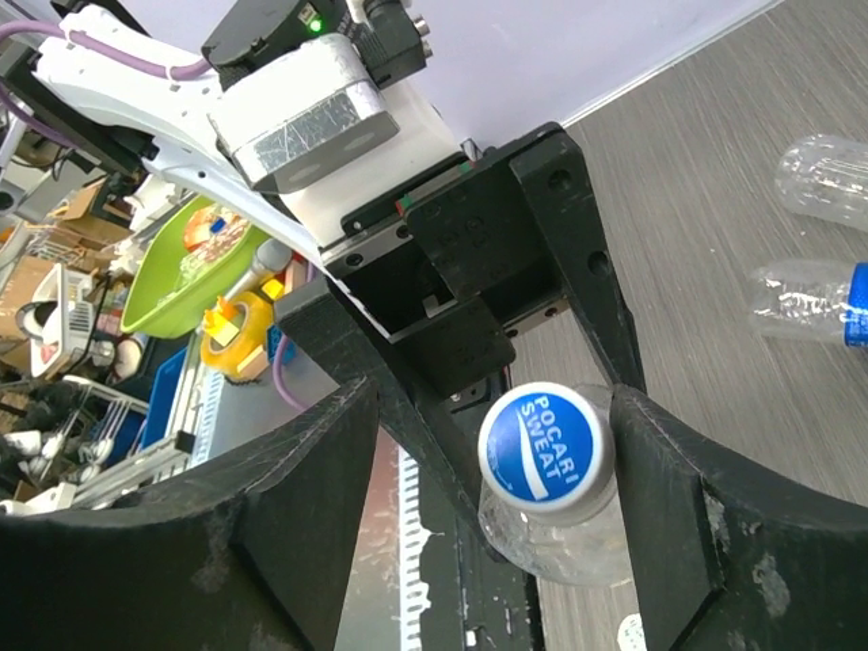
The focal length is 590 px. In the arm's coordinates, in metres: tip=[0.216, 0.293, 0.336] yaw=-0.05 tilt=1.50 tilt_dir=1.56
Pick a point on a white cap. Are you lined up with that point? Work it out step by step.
White cap: at (544, 433)
Going straight down, the gripper lands at: (750, 600)
Error right in the picture ≈ 0.016 m (measured parallel to the ground, though from here the point appears left of the landing spot)
Error up in the picture ≈ -0.016 m (measured parallel to the ground, though from here the point appears above the landing spot)
Picture right, in the arm's axes = (cos(yaw), sin(yaw)) = (cos(-0.05), sin(-0.05)) = (0.999, -0.050)
Picture up, in the arm's axes = (-sin(yaw), cos(yaw)) = (0.050, 0.999)
Move = error right × picture right + error up × picture up = 0.016 × (0.999, -0.050) + (-0.016) × (0.050, 0.999) = (0.015, -0.017) m
New position = tip + move = (0.216, 0.293) + (0.015, -0.017) = (0.231, 0.276) m
Distance to move = √(0.015² + (-0.017)²) = 0.023 m
Lined up (within 0.02 m)? 0.023 ≥ 0.02, so no
